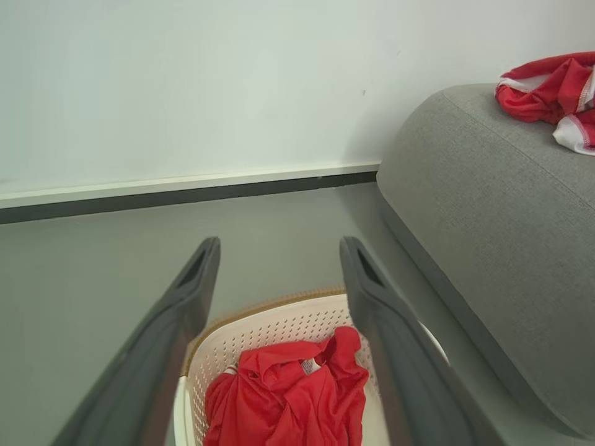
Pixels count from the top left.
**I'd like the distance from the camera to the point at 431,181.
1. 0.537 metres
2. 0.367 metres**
1

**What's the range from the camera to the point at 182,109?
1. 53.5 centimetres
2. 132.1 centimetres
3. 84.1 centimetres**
1

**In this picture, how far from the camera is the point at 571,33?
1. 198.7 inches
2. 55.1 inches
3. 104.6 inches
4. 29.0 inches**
4

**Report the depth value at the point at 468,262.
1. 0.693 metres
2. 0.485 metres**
2

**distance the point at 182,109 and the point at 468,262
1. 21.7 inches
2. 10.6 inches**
1

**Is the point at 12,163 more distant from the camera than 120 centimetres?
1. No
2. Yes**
1

